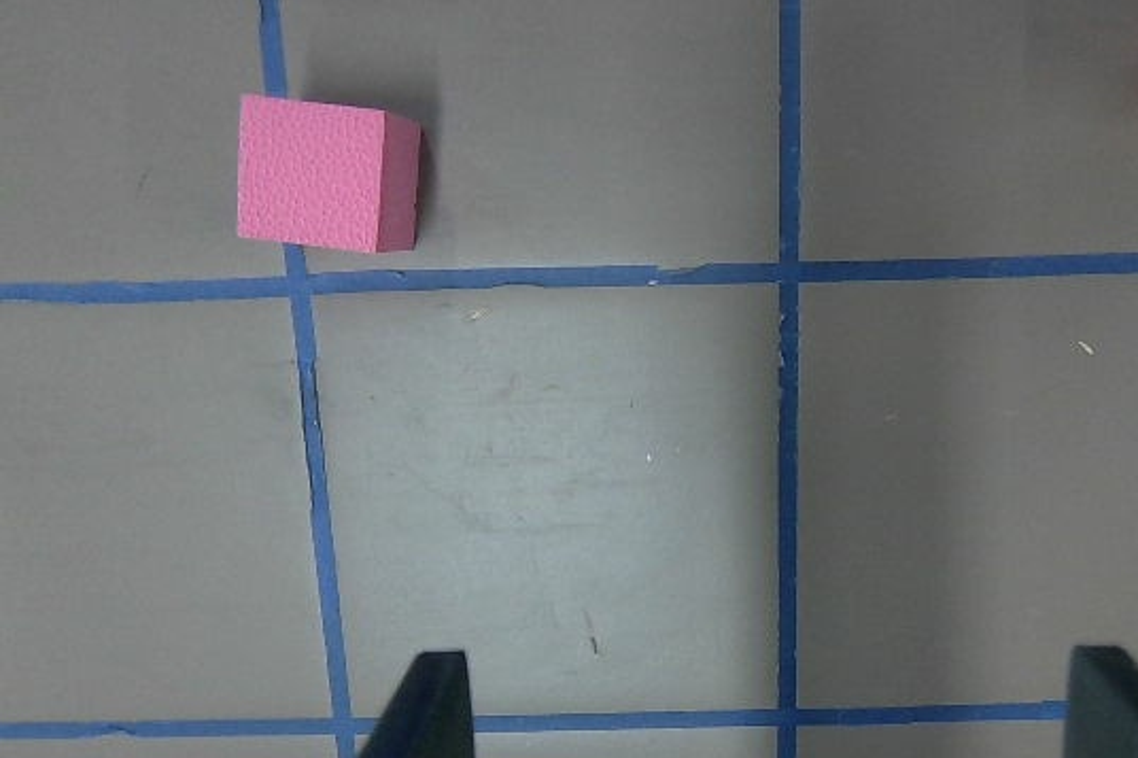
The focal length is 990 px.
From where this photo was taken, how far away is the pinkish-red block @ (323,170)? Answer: 41.8 centimeters.
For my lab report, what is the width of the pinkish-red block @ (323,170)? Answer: 8.0 centimeters.
